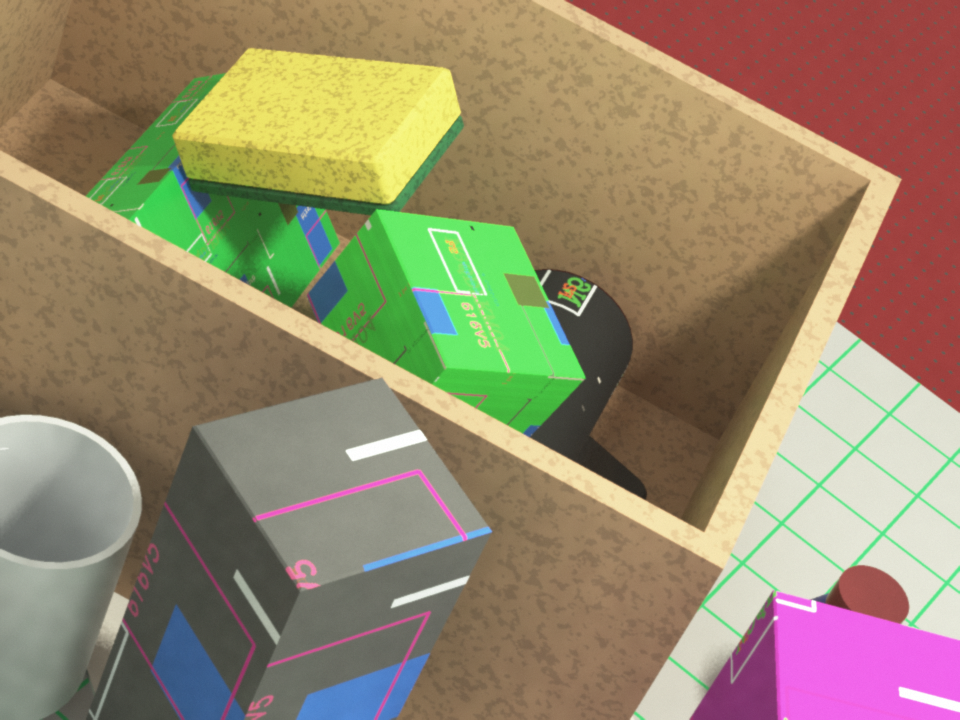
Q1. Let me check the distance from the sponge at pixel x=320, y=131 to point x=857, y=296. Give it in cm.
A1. approx. 170.8 cm

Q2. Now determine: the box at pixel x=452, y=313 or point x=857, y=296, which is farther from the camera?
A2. point x=857, y=296

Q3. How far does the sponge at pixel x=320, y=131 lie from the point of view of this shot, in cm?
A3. approx. 97.6 cm

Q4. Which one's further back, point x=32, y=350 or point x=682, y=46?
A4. point x=682, y=46

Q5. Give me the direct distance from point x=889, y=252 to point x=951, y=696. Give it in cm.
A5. approx. 192.4 cm

